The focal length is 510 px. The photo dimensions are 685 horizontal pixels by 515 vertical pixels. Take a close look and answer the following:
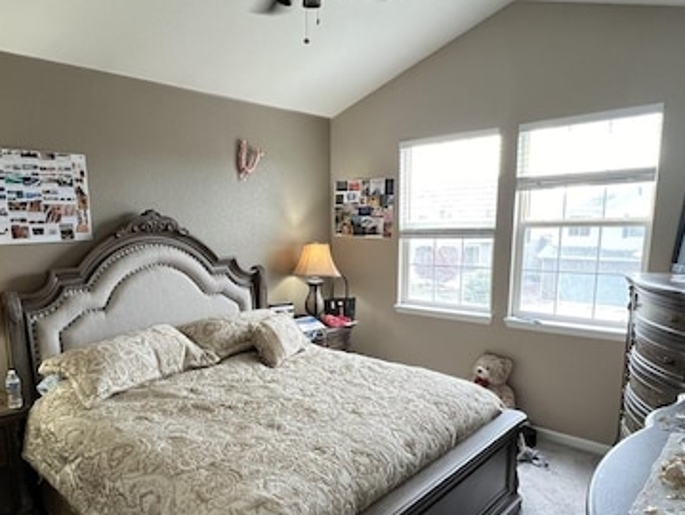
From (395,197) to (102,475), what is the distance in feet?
10.8

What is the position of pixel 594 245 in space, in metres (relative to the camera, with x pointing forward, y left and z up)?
(3.67, -1.70, 0.06)

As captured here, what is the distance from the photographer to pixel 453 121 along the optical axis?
416cm

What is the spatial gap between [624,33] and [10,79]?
3644 mm

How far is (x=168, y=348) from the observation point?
2981 millimetres

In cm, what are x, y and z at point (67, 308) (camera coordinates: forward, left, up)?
(293, 167, -31)

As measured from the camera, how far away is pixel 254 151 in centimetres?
416

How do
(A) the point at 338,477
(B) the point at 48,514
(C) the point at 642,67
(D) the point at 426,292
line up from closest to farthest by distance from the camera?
(A) the point at 338,477, (B) the point at 48,514, (C) the point at 642,67, (D) the point at 426,292

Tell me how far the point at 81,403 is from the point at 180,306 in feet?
3.86

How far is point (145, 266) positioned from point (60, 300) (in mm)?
608

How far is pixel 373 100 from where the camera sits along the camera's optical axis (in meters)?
4.62

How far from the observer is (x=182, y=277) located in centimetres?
356

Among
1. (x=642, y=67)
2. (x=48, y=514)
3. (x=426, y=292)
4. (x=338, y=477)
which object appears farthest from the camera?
(x=426, y=292)

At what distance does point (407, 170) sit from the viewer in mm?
4500

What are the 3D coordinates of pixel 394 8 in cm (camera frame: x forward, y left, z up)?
(348, -31, 157)

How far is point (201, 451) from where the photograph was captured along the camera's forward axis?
6.23 feet

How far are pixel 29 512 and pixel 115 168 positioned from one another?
2125 millimetres

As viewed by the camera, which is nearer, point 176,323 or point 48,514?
point 48,514

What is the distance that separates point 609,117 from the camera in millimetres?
3512

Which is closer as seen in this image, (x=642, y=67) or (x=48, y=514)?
(x=48, y=514)

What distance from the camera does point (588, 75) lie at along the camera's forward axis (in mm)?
3563

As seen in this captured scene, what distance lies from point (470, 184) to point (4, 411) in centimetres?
352

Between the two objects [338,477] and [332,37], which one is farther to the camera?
[332,37]
